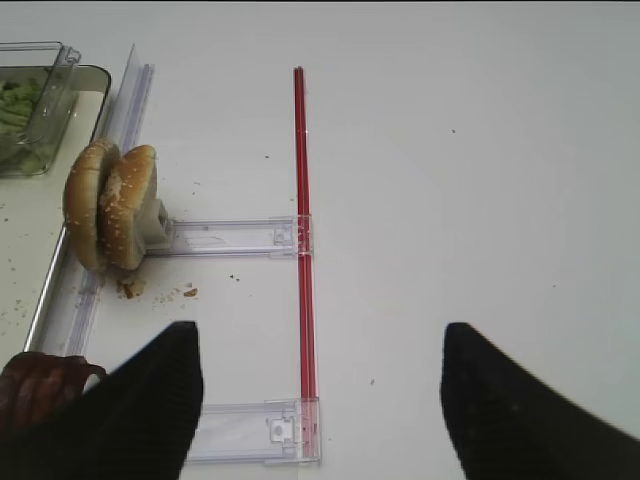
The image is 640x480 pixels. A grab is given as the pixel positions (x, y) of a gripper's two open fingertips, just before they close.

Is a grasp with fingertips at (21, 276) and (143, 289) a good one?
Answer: No

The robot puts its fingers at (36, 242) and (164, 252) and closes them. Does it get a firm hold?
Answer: No

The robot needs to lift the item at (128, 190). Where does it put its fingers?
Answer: [[52, 199], [179, 190]]

